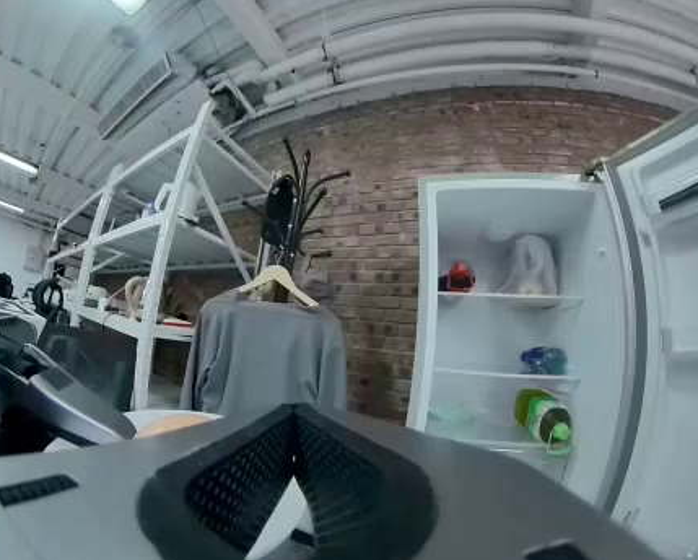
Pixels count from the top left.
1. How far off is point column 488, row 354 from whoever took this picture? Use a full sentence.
Point column 488, row 354 is at a depth of 82.5cm.
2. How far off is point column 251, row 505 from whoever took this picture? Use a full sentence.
Point column 251, row 505 is at a depth of 6.5cm.
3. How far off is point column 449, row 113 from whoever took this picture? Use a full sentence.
Point column 449, row 113 is at a depth of 122.7cm.
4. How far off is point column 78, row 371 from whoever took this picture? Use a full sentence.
Point column 78, row 371 is at a depth of 64.6cm.
